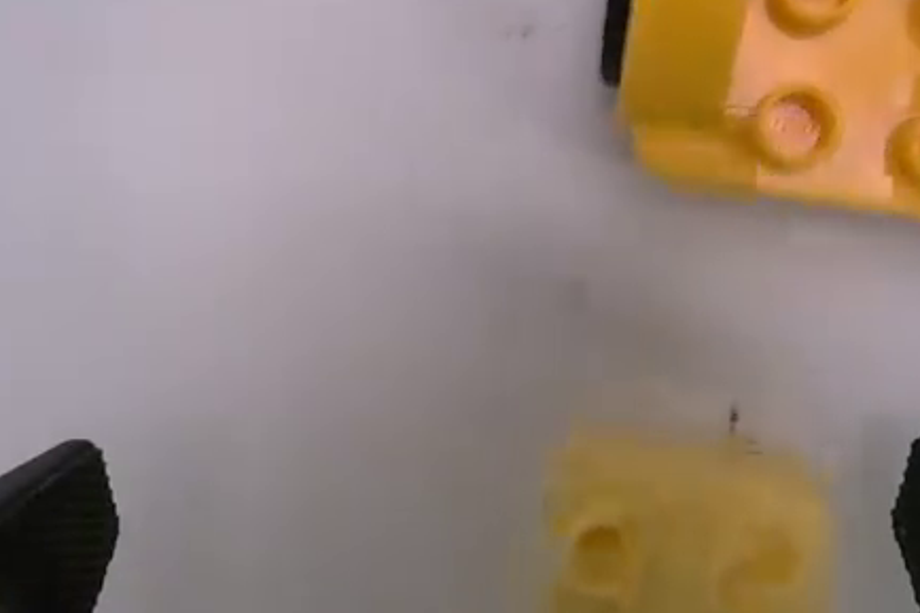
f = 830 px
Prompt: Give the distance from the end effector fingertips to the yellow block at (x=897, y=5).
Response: About 0.069 meters.

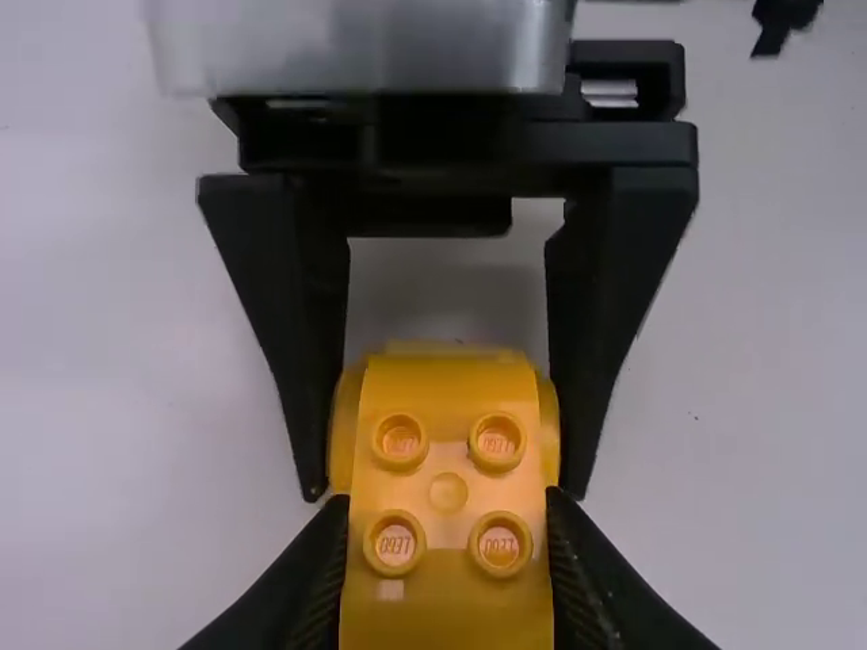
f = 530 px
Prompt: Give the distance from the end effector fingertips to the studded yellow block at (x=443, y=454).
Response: About 0.015 meters.

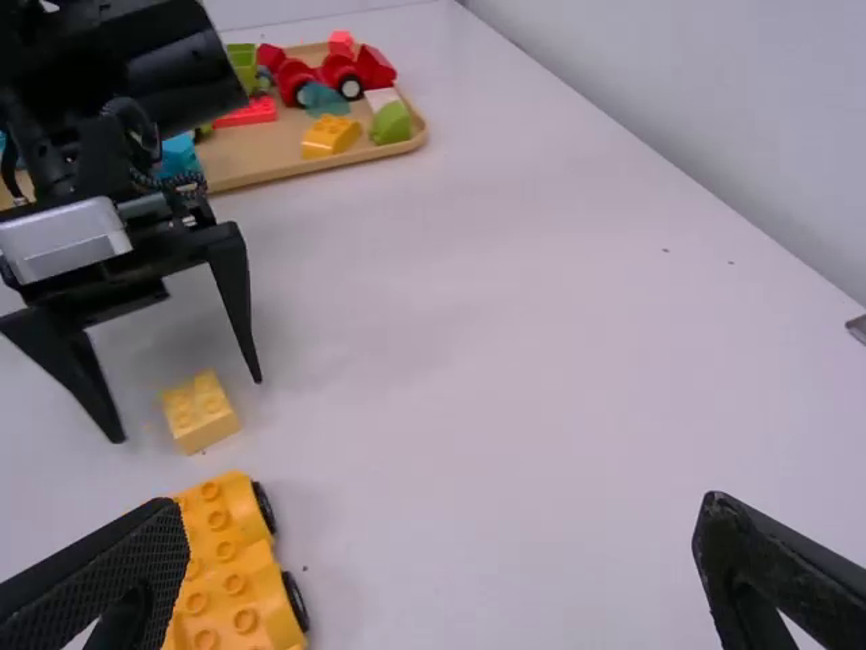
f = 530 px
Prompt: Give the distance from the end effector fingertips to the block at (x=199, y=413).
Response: About 0.230 meters.

